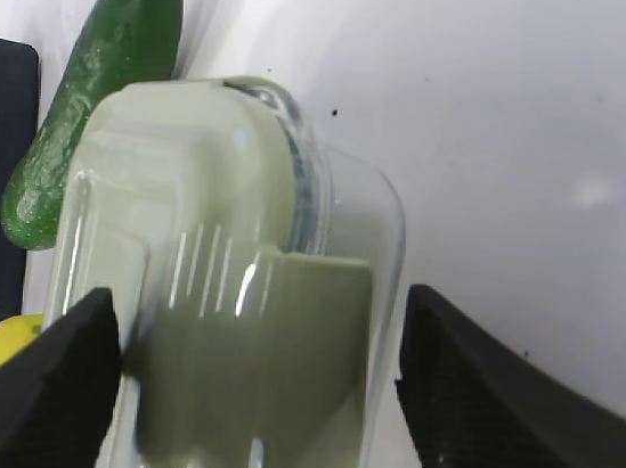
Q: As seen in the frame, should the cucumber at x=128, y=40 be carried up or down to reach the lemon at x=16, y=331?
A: down
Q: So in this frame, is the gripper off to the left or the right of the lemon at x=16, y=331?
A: right
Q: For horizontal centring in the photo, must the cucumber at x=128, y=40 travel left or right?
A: right
